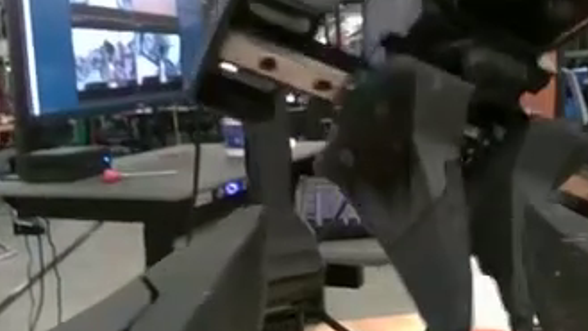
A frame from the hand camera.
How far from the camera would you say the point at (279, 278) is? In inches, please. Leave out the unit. 21.3
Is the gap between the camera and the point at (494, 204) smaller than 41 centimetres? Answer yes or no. yes
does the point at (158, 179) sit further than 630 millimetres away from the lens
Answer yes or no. yes
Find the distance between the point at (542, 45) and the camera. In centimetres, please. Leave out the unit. 19.6
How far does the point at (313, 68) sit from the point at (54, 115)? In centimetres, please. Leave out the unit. 98.9
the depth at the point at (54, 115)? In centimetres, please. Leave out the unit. 107.4
